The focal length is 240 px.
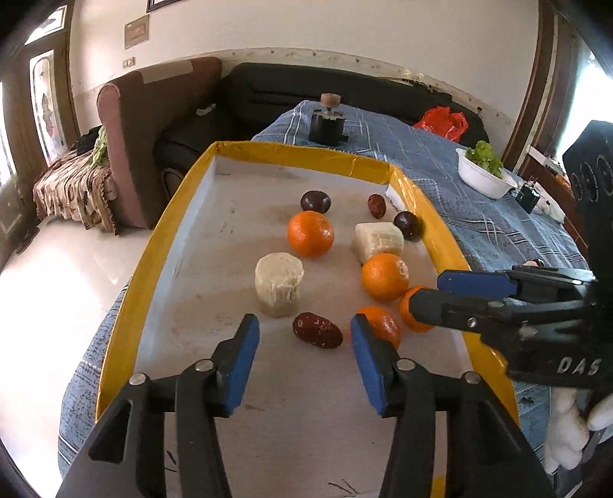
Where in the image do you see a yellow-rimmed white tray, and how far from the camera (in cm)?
(153,268), 12.7 cm

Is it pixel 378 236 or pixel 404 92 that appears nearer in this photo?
pixel 378 236

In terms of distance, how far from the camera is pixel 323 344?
0.134 meters

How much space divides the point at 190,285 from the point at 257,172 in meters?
0.156

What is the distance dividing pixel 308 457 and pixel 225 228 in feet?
0.600

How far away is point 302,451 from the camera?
9.6 cm

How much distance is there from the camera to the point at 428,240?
0.691ft

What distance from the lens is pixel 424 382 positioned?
6.4cm

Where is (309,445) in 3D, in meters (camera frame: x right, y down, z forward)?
(0.002, 0.103, 0.099)

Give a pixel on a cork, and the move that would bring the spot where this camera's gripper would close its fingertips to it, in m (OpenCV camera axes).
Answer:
[330,100], offset (0.042, -0.300, 0.202)

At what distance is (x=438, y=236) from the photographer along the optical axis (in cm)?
19.7

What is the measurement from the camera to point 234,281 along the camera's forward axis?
16.3cm

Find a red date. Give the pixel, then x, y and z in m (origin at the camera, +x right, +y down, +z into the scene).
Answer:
(317, 330), at (0.007, 0.043, 0.133)

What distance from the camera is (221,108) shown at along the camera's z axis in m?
1.257

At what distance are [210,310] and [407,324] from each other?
0.441ft

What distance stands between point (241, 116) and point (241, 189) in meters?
1.405

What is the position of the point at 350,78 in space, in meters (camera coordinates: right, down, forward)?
(0.282, -1.128, 1.151)

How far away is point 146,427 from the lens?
0.150ft

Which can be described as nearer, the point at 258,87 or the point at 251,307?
the point at 251,307

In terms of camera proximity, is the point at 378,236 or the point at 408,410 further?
the point at 378,236
